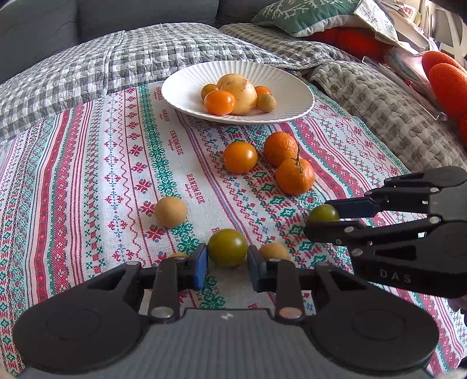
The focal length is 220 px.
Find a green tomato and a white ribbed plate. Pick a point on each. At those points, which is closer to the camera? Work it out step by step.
Green tomato: pixel (227, 246), depth: about 14.2 cm
White ribbed plate: pixel (182, 87), depth: about 28.3 cm
Depths: 14.2 < 28.3
Closer: green tomato
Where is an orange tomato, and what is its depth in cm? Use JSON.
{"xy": [219, 103], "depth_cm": 23.2}
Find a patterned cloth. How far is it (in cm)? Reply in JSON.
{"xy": [83, 179], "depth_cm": 20.3}
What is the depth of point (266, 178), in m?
0.222
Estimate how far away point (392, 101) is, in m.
0.277
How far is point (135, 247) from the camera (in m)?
0.167
